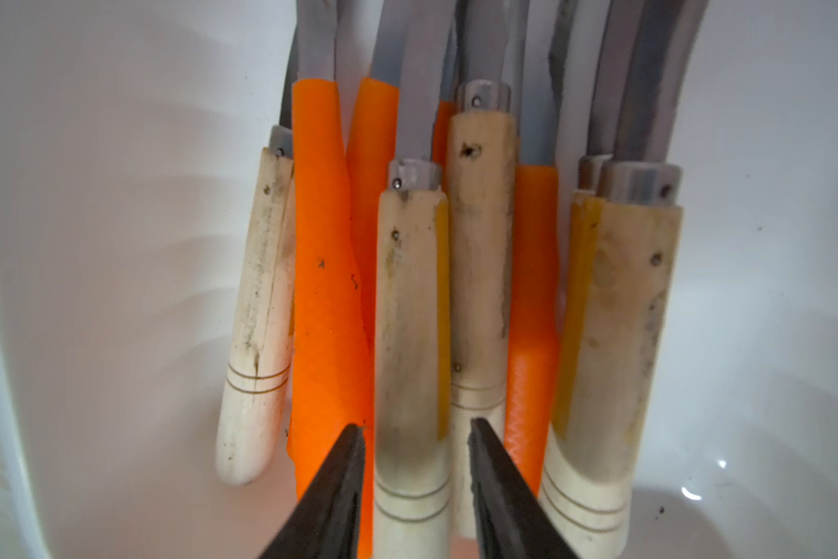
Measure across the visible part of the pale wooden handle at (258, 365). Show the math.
Physical size: about 12.7 cm
Opposite edges: (241, 484), (288, 158)
Apparent size = sqrt((288 - 241)^2 + (484 - 158)^2) = 329 px
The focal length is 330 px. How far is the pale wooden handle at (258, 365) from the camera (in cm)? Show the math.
Distance = focal length * physical size / apparent size = 330 * 12.7 / 329 = 12.7 cm
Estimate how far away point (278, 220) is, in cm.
11.5
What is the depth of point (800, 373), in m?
0.11
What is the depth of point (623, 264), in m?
0.08
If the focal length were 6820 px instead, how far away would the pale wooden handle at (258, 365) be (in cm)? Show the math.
Distance = focal length * physical size / apparent size = 6820 * 12.7 / 329 = 263.3 cm
